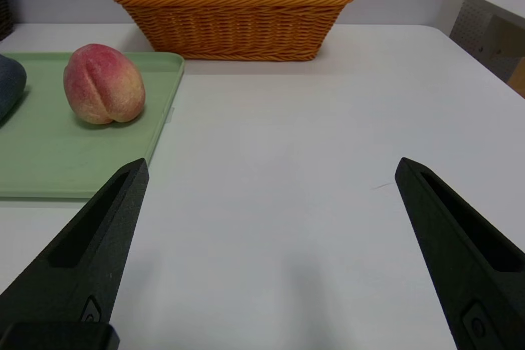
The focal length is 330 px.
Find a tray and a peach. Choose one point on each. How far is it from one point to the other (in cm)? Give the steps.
Tray: pixel (51, 156), depth ≈ 29.4 cm
Peach: pixel (103, 79), depth ≈ 28.6 cm
Gap across the image ≈ 8.4 cm
Depth gap = 29.4 - 28.6 = 0.8 cm
Distance = √(gap across the image² + depth gap²) = √(8.4² + 0.8²) = 8.4 cm
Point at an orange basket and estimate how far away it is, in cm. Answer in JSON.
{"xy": [272, 30], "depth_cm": 41.0}
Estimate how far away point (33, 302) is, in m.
0.062
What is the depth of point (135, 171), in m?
0.107
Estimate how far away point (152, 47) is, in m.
0.485
